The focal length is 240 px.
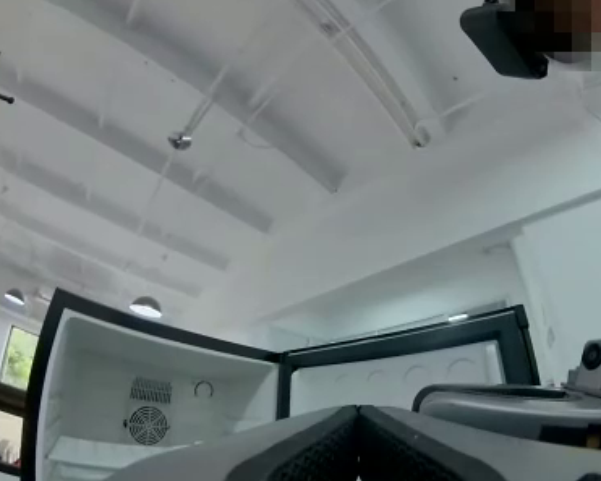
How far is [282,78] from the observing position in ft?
8.639

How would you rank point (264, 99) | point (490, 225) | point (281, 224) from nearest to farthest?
point (490, 225) < point (264, 99) < point (281, 224)

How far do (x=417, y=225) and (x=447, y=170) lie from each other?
776 millimetres

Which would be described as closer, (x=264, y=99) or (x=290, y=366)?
(x=290, y=366)

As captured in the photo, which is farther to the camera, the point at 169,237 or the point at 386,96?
the point at 169,237

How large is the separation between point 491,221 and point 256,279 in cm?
376.0

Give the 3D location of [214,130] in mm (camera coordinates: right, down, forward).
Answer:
(-1107, -1408, 3124)

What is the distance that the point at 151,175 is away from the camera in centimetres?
358.5

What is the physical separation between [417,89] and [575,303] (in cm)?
266.0

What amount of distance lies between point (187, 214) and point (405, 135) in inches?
141.30

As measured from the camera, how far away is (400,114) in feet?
8.408

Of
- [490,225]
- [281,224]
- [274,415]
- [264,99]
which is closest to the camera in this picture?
[274,415]

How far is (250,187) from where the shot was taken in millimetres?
3856

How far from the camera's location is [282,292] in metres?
3.842

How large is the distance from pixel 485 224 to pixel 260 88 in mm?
2855

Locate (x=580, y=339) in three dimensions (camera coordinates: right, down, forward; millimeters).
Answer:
(2343, 723, 1111)

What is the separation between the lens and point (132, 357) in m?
0.506

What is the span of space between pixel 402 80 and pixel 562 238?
226.7cm

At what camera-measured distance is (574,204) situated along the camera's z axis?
4.846ft

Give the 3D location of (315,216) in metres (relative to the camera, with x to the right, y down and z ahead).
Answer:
(0.222, -0.384, 3.894)

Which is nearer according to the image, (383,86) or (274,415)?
(274,415)

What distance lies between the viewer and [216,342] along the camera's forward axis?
551mm

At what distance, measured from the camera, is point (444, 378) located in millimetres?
308
